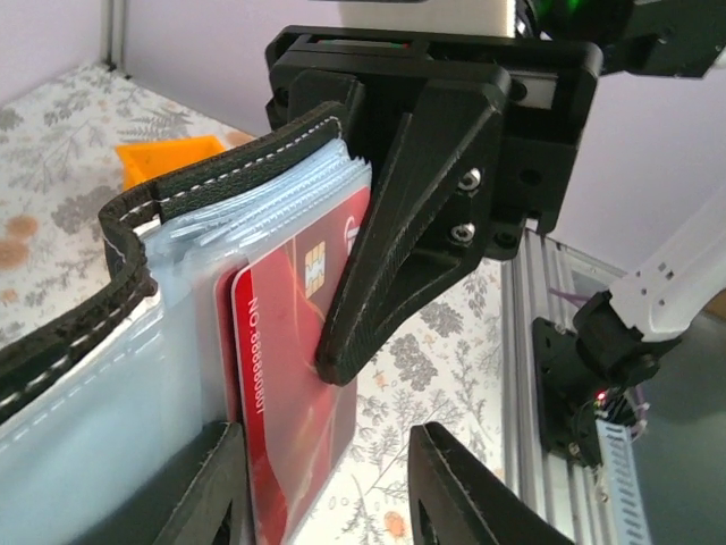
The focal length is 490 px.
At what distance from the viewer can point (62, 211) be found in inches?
20.04

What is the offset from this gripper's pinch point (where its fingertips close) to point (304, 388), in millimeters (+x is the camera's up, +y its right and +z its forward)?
(7, -7, 18)

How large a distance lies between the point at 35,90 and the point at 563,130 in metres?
0.719

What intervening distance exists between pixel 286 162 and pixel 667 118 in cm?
76.2

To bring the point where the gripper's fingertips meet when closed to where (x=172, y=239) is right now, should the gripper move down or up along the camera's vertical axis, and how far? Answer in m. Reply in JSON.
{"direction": "up", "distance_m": 0.040}

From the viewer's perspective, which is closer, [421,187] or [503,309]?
[421,187]

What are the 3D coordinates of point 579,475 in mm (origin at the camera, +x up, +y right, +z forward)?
(-217, 230, 545)

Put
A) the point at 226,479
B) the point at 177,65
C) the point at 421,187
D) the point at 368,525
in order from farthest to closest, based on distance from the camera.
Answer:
the point at 177,65
the point at 368,525
the point at 421,187
the point at 226,479

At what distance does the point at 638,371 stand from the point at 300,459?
497mm

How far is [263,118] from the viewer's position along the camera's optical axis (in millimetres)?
797

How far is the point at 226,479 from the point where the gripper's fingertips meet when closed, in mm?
21

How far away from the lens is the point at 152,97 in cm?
71.2

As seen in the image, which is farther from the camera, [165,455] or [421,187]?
[421,187]

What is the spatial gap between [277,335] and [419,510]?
42 mm

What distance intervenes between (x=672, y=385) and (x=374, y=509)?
0.500m

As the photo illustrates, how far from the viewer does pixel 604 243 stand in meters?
0.851

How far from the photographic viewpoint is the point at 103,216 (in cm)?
7.2

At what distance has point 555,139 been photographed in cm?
14.6

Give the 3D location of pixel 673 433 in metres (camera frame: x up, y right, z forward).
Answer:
(-0.200, 0.385, 0.645)

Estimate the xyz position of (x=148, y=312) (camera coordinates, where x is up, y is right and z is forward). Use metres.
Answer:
(-0.006, -0.032, 0.070)

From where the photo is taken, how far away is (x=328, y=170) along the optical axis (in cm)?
10.8

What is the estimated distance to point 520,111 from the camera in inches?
5.78

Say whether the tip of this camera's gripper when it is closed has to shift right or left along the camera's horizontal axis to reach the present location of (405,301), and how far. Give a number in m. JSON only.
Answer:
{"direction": "right", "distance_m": 0.019}

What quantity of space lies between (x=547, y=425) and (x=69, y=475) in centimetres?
57.7

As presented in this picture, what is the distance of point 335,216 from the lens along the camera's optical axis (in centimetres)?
10.8

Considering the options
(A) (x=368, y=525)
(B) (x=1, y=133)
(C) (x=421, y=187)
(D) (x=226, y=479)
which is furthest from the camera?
(B) (x=1, y=133)

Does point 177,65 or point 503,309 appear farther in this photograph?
point 177,65
